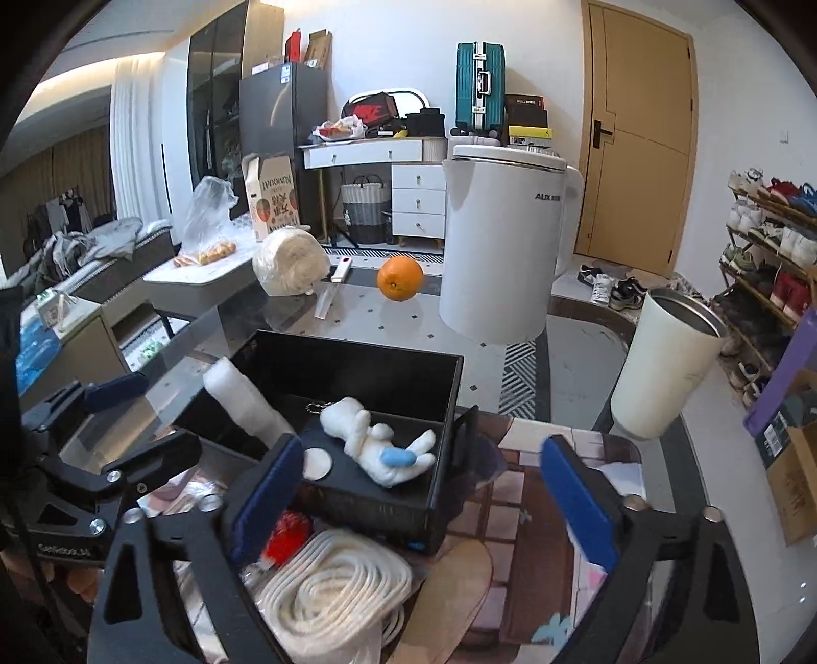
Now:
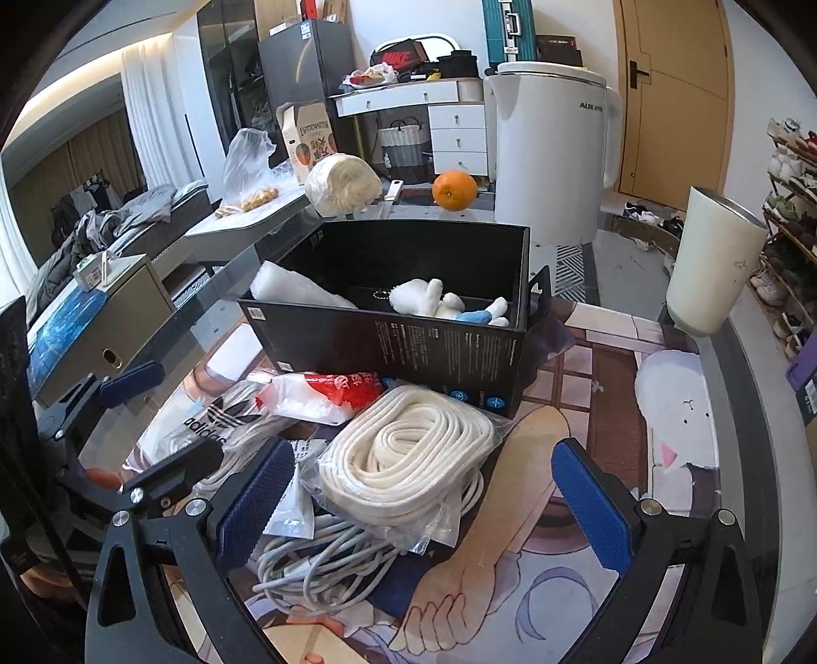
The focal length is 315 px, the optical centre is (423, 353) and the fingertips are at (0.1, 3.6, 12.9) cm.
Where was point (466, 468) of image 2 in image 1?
[382, 616]
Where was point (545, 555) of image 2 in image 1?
out of view
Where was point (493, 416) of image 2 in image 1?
[413, 558]
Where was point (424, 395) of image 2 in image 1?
[345, 542]
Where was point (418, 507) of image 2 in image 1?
[339, 651]
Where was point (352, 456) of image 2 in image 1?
[280, 605]
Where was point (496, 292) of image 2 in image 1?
[429, 417]
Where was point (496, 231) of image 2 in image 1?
[429, 359]
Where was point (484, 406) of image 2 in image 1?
[406, 547]
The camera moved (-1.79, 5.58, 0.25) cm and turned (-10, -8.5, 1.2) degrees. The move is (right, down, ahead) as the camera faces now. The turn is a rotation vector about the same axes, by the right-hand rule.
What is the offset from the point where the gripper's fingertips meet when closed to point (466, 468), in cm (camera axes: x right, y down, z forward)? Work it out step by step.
In image 1: (382, 616)
Lens distortion: too large to triangulate
Depth by eye ~ 13.1 cm
Right of the camera ~ 1.9 cm
Down from the camera ~ 5.0 cm
From the fingertips = (right, down, depth) - fingertips = (1.9, 5.0, 13.1) - (0.1, 3.6, 12.9) = (1.8, 1.4, 0.2) cm
Between the fingers? maybe
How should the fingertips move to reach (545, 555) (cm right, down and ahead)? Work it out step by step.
In image 1: out of view, so can't triangulate
Depth by eye ~ 12.6 cm
Right of the camera ~ 6.1 cm
Down from the camera ~ 10.2 cm
From the fingertips = (right, down, depth) - fingertips = (6.1, 10.2, 12.6) - (0.1, 3.6, 12.9) = (6.0, 6.6, -0.3) cm
Between the fingers? no
